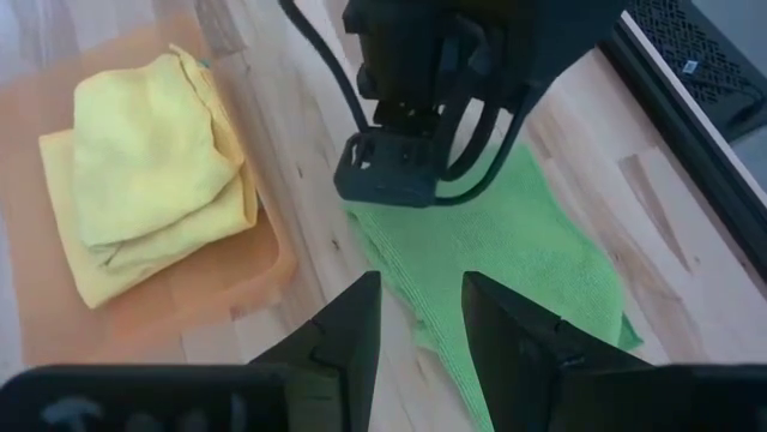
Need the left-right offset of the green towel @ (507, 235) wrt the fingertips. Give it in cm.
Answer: 9.1 to the right
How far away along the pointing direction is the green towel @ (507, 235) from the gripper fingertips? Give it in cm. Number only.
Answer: 20.3
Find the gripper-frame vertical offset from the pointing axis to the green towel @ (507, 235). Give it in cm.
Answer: 7.2 down
